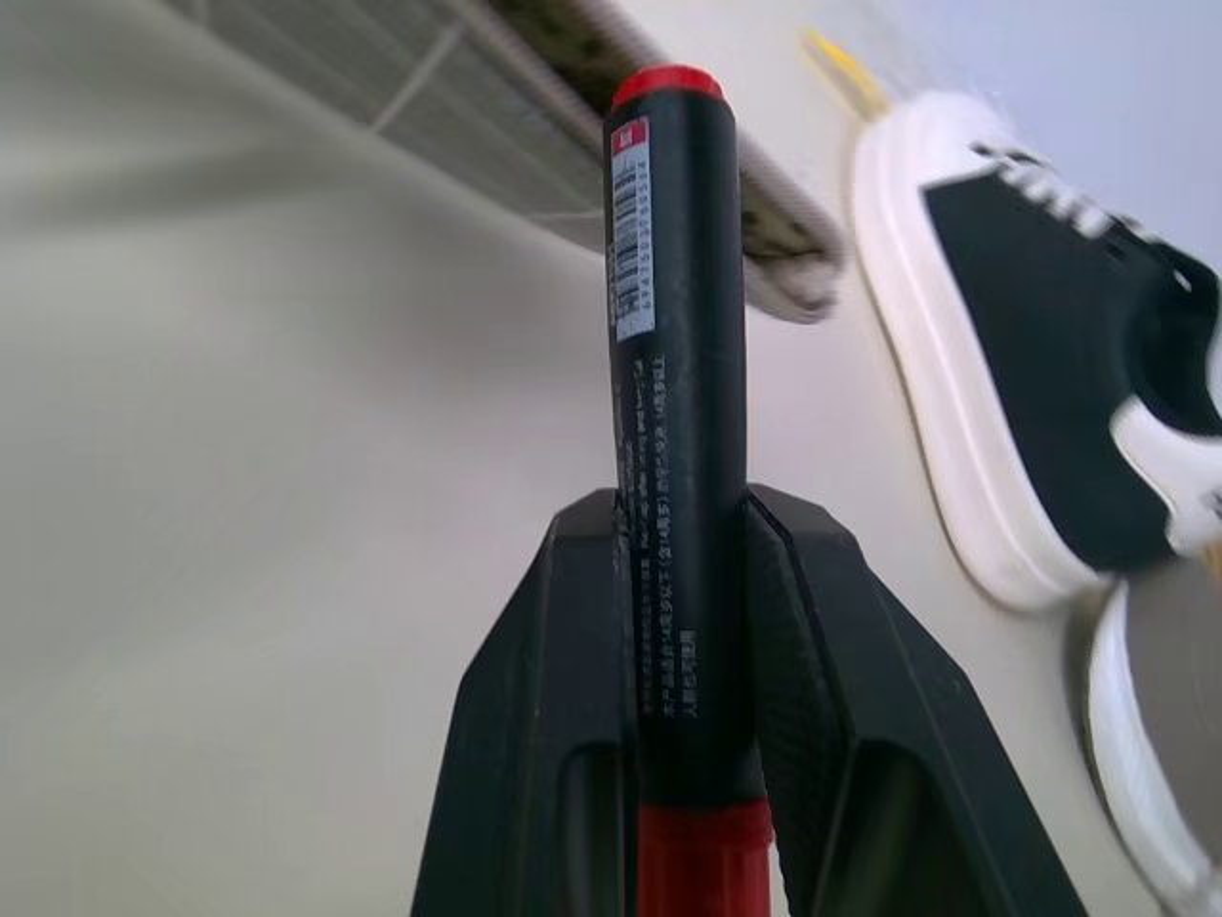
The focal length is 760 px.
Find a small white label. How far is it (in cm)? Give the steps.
Pixel: (631, 253)
Edge pixels: (626, 125), (633, 335)
Span in pixels = √((633 - 626)² + (335 - 125)²) = 210 px
Real span ≈ 2.6 cm
Depth = focal length × real span / span in pixels = 760 × 2.6 / 210 = 9.4 cm
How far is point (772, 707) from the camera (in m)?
0.074
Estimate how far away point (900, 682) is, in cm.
6.1
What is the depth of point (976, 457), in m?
0.312
